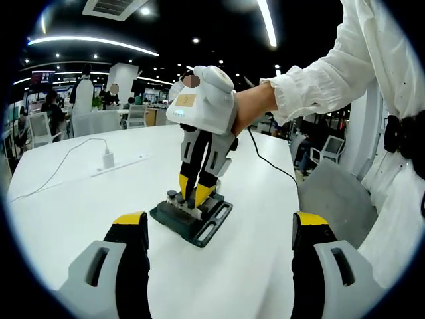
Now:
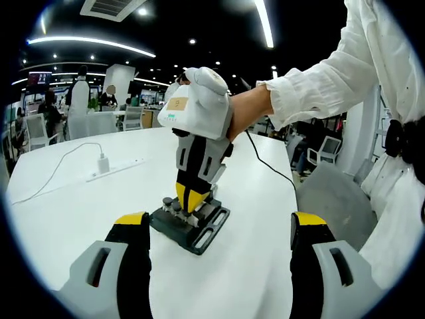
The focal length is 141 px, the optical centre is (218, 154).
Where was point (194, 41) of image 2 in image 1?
[198, 40]
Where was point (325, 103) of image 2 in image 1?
[324, 99]
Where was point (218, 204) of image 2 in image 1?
[221, 198]
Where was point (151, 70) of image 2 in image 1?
[155, 68]
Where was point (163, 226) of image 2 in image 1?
[167, 218]
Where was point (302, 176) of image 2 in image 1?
[305, 175]
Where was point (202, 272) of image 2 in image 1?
[204, 264]
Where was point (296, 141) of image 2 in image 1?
[299, 140]
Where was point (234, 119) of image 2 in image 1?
[239, 115]
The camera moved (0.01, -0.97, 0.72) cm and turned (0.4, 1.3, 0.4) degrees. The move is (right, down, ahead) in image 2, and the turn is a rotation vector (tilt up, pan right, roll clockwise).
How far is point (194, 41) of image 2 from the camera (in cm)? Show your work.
Same point in image 1: (198, 40)
Lens distortion: too large to triangulate
Depth ≈ 283.6 cm
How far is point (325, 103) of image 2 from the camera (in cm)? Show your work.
Same point in image 1: (324, 99)
Lens distortion: too large to triangulate
Depth ≈ 16.1 cm
